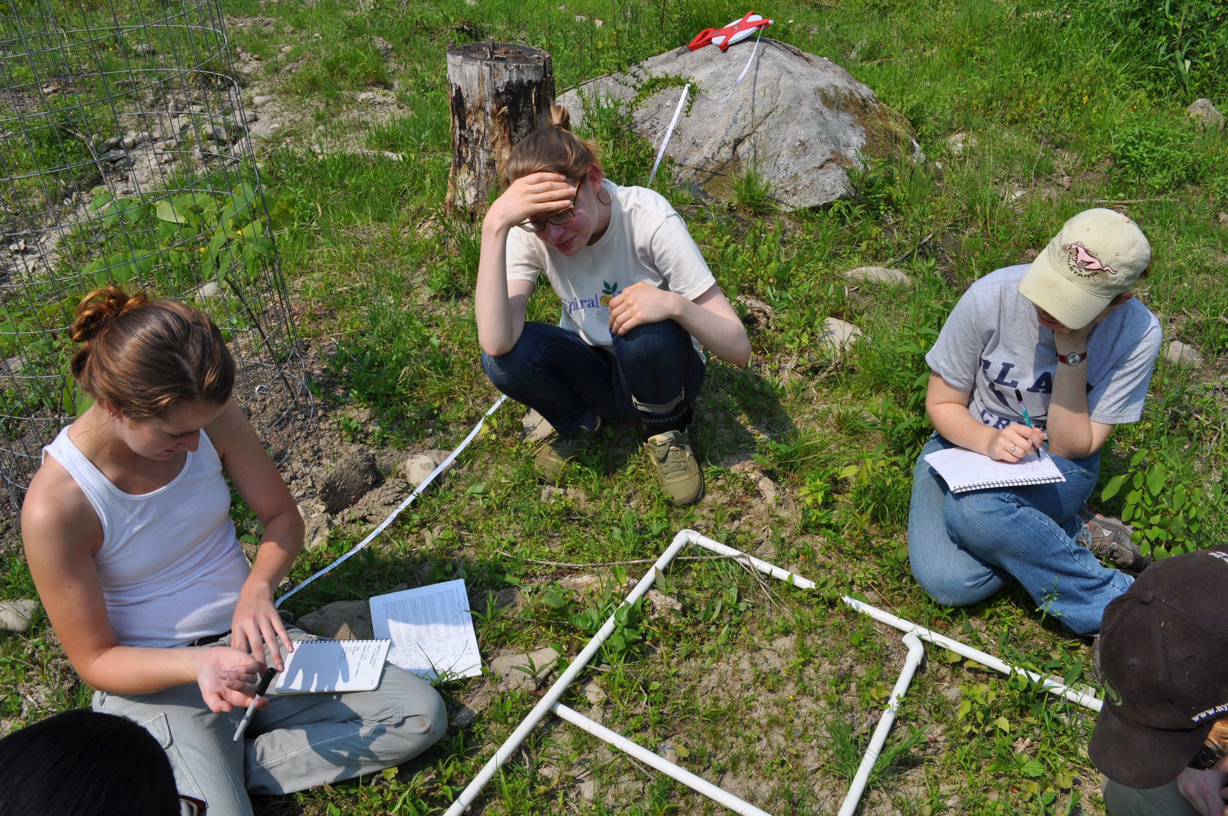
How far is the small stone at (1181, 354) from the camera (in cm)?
359.2
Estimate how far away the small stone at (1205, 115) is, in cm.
512.9
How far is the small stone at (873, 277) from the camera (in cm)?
403.9
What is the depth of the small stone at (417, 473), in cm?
328.3
